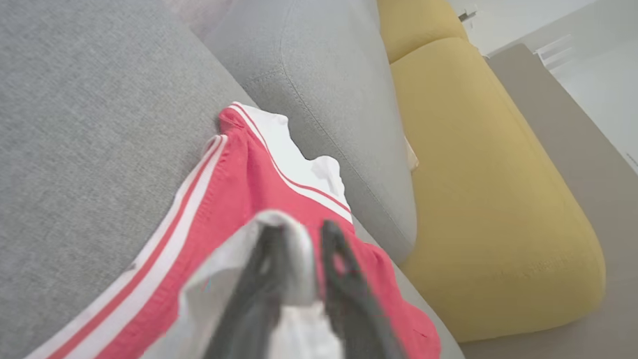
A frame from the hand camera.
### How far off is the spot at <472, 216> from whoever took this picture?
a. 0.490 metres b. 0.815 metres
b.

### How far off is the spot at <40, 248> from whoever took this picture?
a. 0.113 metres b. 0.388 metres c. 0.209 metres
a.

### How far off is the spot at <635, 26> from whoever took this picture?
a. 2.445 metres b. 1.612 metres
b.

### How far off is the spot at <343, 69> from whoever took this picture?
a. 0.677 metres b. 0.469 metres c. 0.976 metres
a.

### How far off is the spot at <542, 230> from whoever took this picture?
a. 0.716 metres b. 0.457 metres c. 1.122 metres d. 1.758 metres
a.

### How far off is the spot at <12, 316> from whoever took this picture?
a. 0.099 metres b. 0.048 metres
a.

